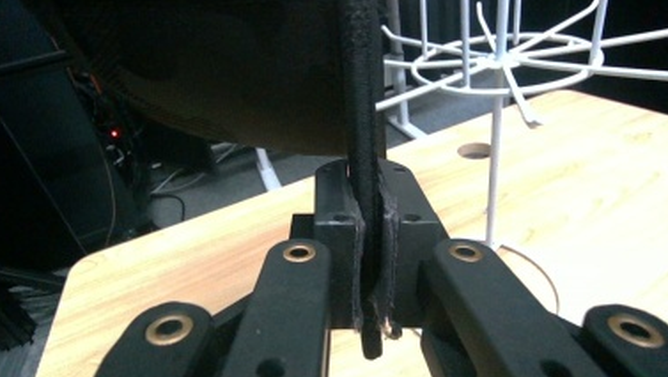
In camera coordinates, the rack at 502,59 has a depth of 225 mm.
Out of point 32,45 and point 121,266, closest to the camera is point 121,266.
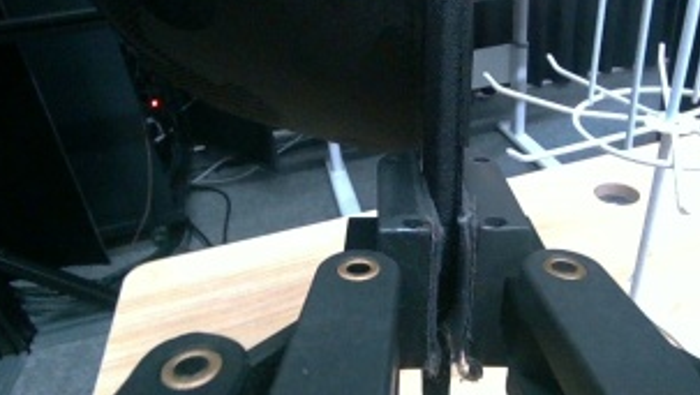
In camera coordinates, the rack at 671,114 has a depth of 255 mm.
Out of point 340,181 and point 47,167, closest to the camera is point 47,167.
